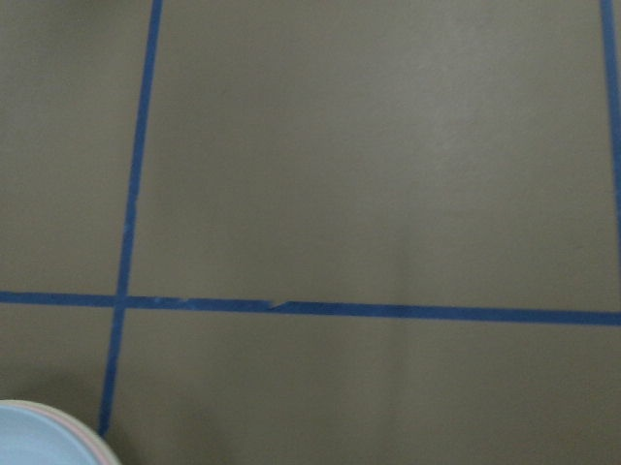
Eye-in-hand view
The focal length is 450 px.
Operator: In terms of distance to the camera, which is greater: the point at (528, 413) or the point at (310, 71)?
Robot: The point at (310, 71)
